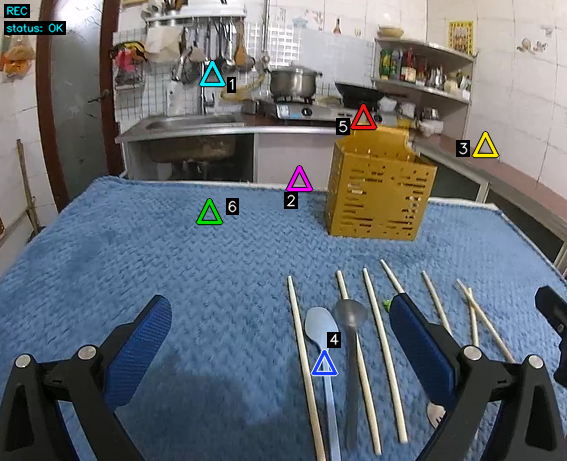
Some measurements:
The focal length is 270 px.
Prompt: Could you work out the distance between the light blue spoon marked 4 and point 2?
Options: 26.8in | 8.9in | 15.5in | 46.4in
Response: 46.4in

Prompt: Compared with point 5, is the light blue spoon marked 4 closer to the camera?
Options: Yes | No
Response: Yes

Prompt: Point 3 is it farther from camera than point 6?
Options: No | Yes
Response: Yes

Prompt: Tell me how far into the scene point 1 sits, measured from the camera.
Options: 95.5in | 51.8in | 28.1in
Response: 51.8in

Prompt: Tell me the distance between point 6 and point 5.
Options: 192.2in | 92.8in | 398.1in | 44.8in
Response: 44.8in

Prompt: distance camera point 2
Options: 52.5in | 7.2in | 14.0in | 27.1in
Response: 52.5in

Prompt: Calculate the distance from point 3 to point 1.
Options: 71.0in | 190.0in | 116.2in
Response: 71.0in

